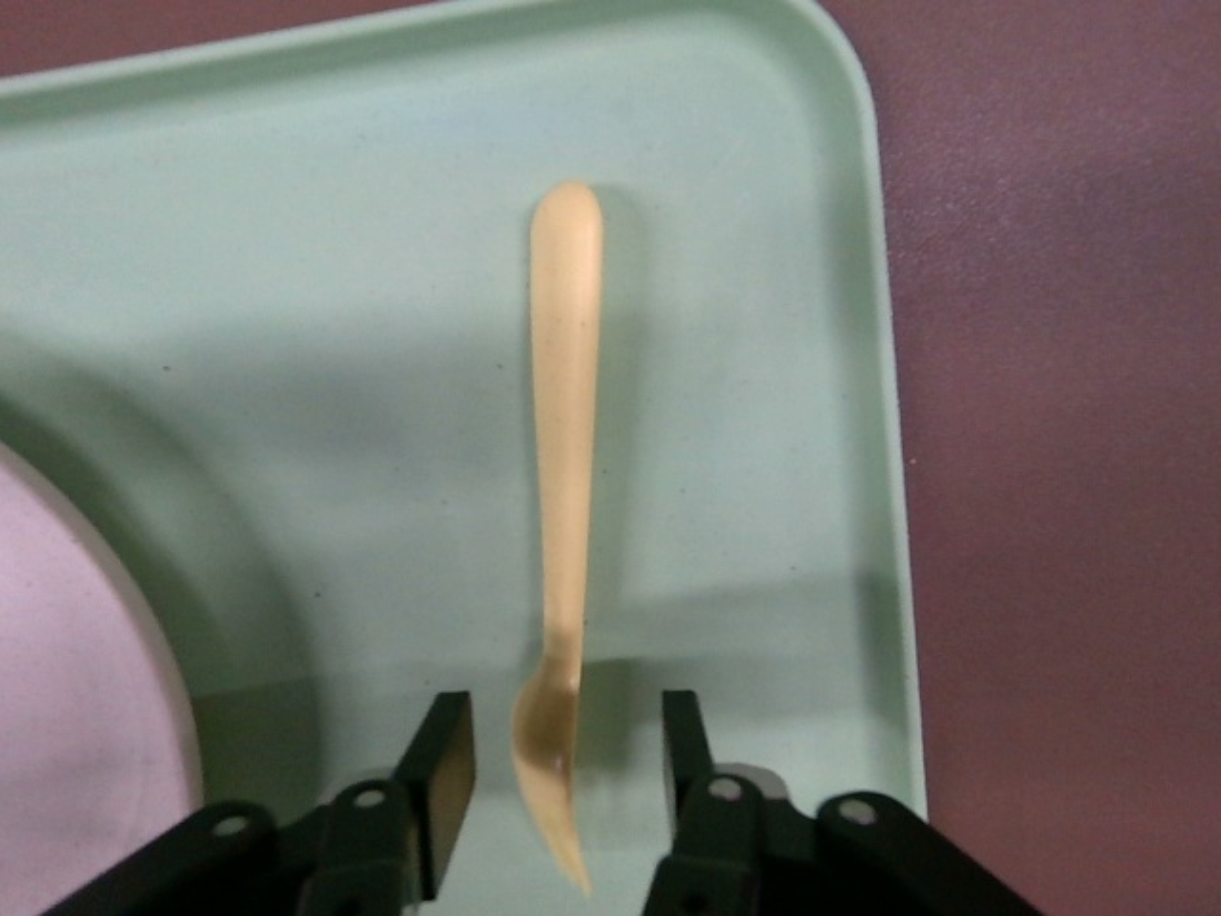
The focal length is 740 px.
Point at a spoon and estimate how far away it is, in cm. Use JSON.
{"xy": [565, 229], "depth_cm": 14.1}
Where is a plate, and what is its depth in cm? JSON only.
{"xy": [100, 762], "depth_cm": 17.7}
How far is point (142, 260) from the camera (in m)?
0.157
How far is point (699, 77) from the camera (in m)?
0.148
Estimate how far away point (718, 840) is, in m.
0.103
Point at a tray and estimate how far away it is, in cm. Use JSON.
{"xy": [264, 357], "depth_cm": 16.1}
